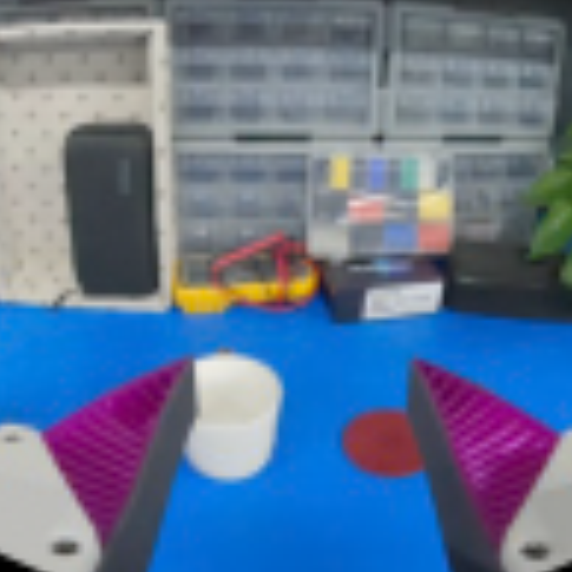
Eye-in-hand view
[INFO] range the spot at pixel column 362, row 20 to the blue table at column 286, row 557: 0.594 m.
